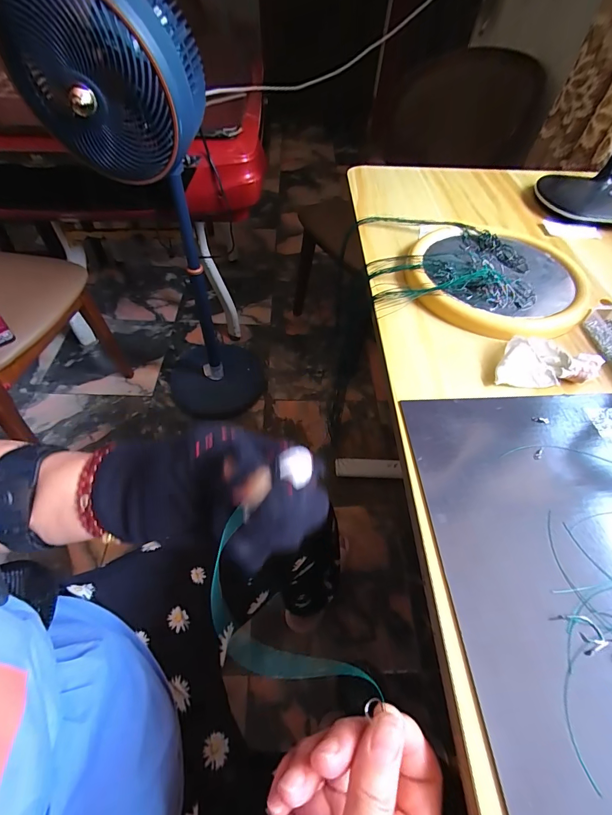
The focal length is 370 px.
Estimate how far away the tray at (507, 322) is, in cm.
38.1
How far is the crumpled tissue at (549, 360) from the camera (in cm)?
31.2
